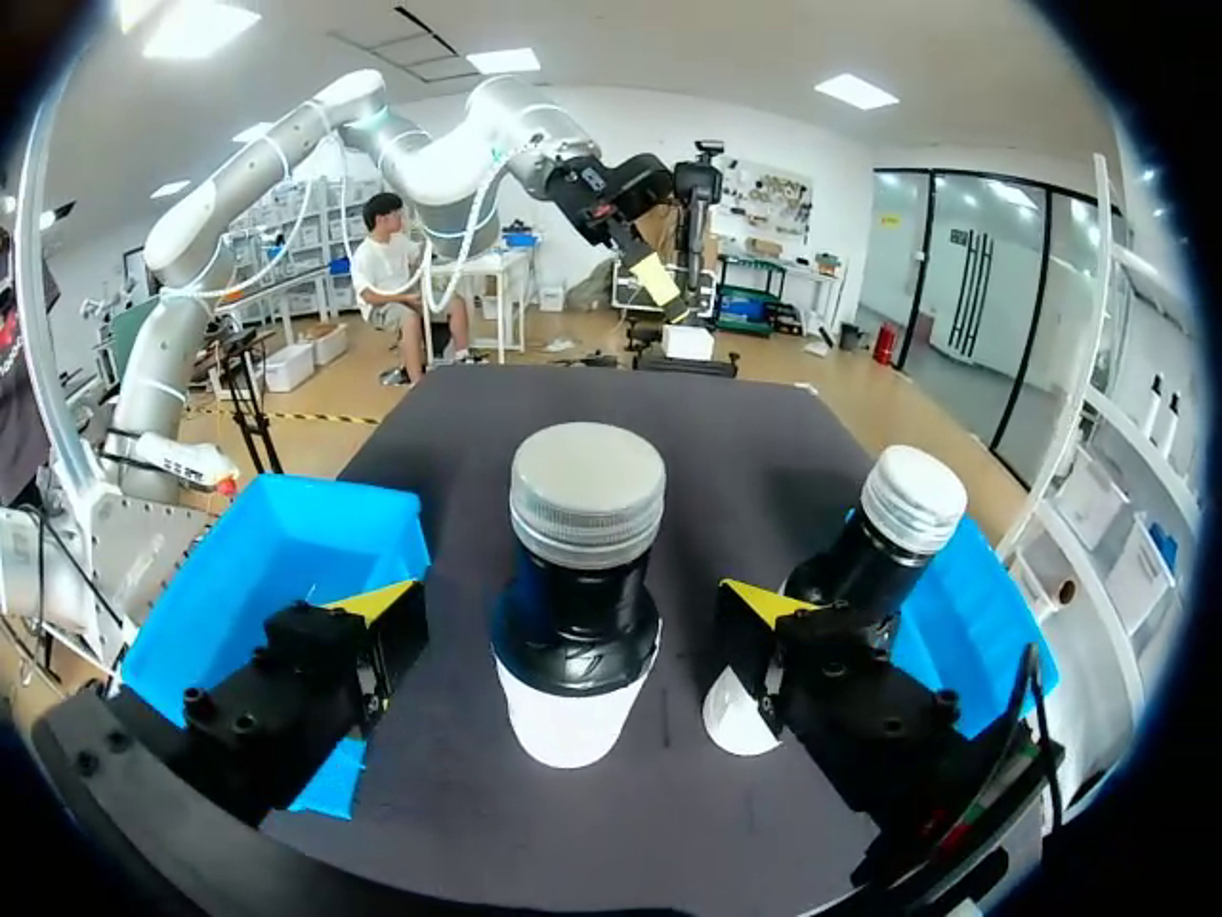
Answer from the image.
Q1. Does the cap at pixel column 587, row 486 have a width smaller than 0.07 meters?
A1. yes

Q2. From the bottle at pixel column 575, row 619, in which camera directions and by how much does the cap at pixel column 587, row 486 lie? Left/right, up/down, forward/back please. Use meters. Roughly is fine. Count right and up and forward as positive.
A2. [0.00, 0.04, -0.01]

